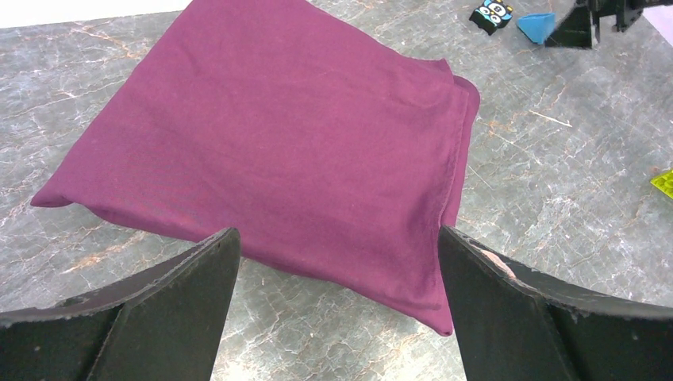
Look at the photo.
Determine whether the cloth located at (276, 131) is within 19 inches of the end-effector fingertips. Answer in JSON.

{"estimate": true}

